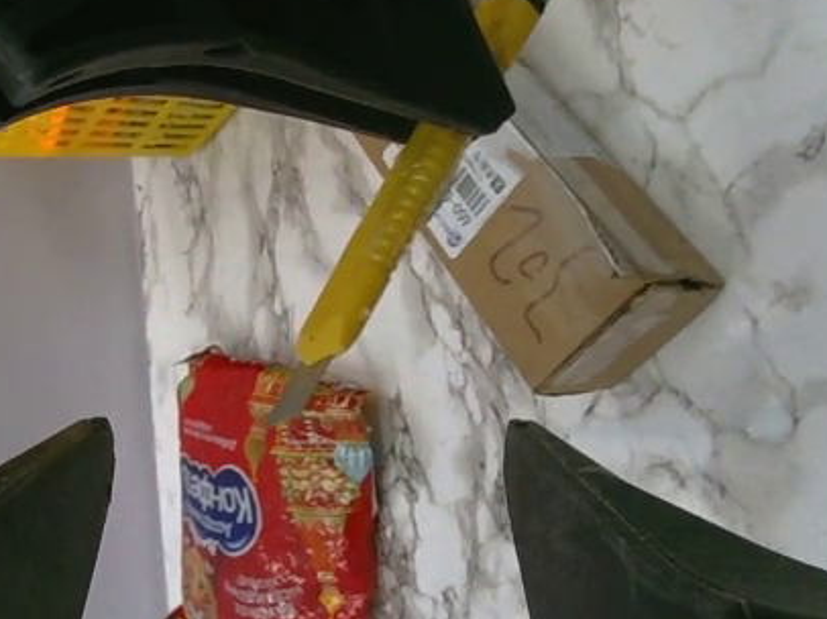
**Question:** If this photo were flipped horizontally, would the yellow ribbed cutter appear on the left or right side of the gripper?
**Answer:** left

**Question:** From the camera's perspective, if the gripper moves sideways to knock the yellow ribbed cutter aside, is the gripper side farthest from the yellow ribbed cutter its right or left?
**Answer:** left

